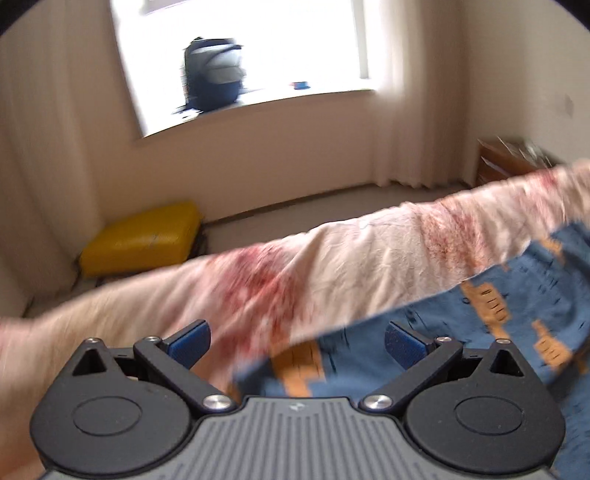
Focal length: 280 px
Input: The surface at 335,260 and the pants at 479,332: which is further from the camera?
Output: surface at 335,260
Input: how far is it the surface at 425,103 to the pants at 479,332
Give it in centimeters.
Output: 142.5
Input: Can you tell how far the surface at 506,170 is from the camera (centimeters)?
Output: 89.9
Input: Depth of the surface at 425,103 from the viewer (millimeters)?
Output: 1199
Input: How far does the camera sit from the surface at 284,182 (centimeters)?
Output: 145.9
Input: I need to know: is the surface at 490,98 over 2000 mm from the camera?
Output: No.
